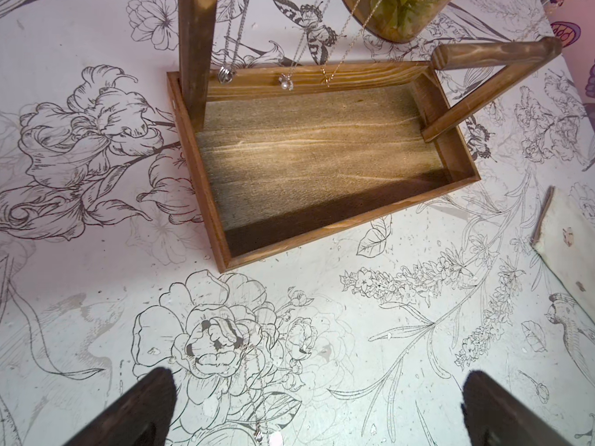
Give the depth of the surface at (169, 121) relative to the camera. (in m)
About 0.266 metres
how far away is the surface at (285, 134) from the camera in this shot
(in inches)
About 11.7 inches
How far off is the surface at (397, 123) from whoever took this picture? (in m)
About 0.355 metres
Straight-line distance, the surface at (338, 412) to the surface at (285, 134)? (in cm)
About 24.3 centimetres
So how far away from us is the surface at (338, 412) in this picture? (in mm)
About 253 millimetres
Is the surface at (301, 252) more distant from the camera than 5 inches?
Yes
